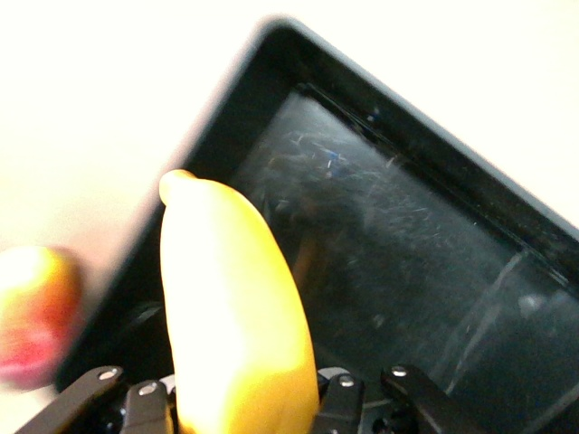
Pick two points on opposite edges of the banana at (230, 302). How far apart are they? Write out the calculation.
Actual size ~ 4.0 cm
Opposite edges: (166, 311), (299, 294)
Size in pixels = sqrt((299 - 166)**2 + (311 - 294)**2) = 134 px
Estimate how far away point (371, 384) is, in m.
0.282
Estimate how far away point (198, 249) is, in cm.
10.4
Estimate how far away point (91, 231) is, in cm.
29.0
